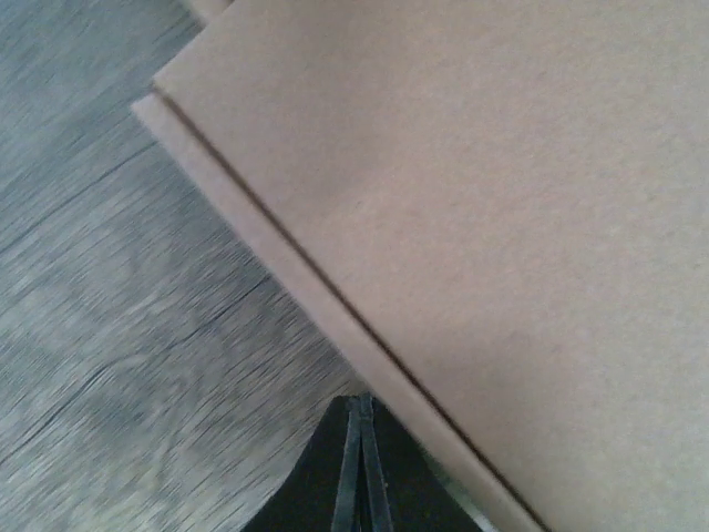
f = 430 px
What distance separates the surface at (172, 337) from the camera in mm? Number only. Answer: 105
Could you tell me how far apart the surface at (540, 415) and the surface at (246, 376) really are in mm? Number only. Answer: 65
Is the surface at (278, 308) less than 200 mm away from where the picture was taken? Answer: yep
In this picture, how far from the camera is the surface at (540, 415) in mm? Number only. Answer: 89
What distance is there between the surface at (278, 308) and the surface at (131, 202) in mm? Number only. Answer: 47
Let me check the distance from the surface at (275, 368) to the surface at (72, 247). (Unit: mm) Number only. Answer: 61
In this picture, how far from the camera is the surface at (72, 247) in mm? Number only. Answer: 109
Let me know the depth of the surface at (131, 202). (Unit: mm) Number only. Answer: 108
